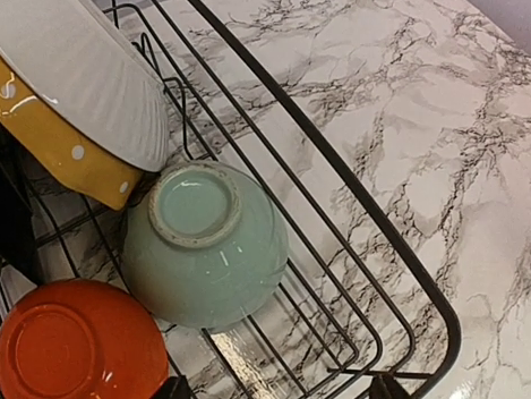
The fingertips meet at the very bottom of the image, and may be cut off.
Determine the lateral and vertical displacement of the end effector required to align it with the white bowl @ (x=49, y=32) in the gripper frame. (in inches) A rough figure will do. 4 inches to the left, then 4 inches up.
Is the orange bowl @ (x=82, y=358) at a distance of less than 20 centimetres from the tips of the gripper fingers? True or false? True.
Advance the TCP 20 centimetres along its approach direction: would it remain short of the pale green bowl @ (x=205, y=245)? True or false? False.
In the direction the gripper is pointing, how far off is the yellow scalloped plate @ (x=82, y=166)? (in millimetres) About 99 millimetres.
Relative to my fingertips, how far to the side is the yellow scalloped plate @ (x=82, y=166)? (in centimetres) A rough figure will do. 10 centimetres to the left.
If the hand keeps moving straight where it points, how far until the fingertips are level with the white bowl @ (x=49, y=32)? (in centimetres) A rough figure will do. About 10 centimetres.
